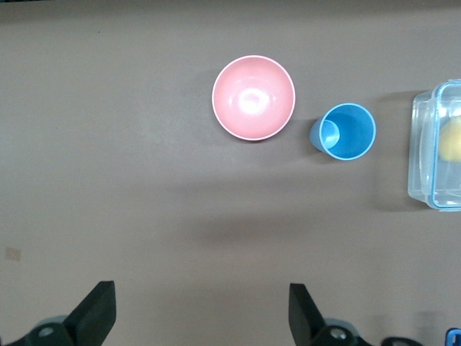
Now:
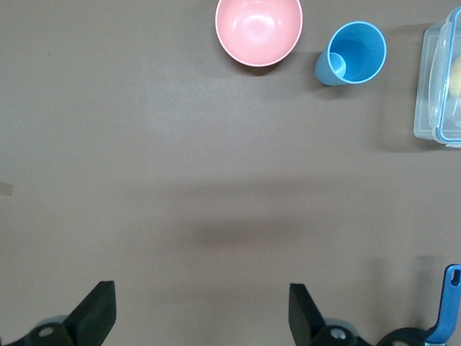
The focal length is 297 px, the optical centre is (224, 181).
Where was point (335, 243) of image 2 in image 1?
[335, 301]
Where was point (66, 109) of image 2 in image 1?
[71, 178]
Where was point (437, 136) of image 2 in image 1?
[430, 203]
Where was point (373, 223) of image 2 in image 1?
[372, 280]
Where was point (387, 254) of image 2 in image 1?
[388, 310]
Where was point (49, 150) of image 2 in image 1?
[55, 216]
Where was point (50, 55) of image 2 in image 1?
[57, 128]
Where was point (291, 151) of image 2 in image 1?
[289, 213]
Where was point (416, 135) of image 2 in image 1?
[411, 195]
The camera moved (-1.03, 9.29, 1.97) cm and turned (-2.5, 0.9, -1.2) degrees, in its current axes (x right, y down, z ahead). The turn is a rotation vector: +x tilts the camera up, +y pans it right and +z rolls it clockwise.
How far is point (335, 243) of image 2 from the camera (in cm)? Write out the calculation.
Same point in image 1: (335, 301)
Lens distortion: small
Without the rotation = (335, 301) rotated by (2.5, -0.9, 1.2) degrees = (326, 288)
Disparity in y = 288 - 243 = 45 px
Pixels from centre = 288 - 181 = 107 px
Depth = (focal length * move down - pixels from centre * move ahead) / disparity = (297 * 9.29 - 107 * 1.97) / 45 = (2759.13 - 210.79) / 45 = 2548.34 / 45 = 56.6 cm
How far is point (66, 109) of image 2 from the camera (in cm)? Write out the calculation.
Same point in image 1: (71, 178)
Lens distortion: small
Without the rotation = (71, 178) rotated by (2.5, -0.9, 1.2) degrees = (65, 162)
Disparity in y = 162 - 109 = 53 px
Pixels from centre = 162 - 181 = -19 px
Depth = (focal length * move down - pixels from centre * move ahead) / disparity = (297 * 9.29 - (-19) * 1.97) / 53 = (2759.13 - (-37.43)) / 53 = 2796.56 / 53 = 52.8 cm
